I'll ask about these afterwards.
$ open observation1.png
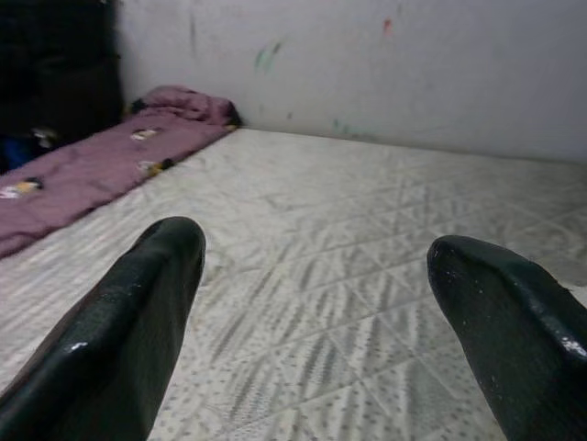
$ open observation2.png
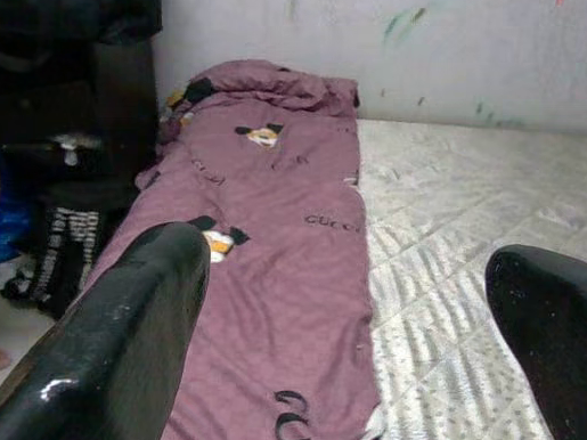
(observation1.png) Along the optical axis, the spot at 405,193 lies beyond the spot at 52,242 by 0.182 metres.
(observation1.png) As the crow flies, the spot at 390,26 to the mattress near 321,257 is 0.848 metres.
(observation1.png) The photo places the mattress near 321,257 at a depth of 0.761 metres.
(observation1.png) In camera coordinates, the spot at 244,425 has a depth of 0.465 metres.
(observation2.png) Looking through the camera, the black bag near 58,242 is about 1.085 metres away.
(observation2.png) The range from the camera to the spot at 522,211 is 0.942 metres.
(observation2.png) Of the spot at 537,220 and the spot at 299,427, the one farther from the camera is the spot at 537,220.
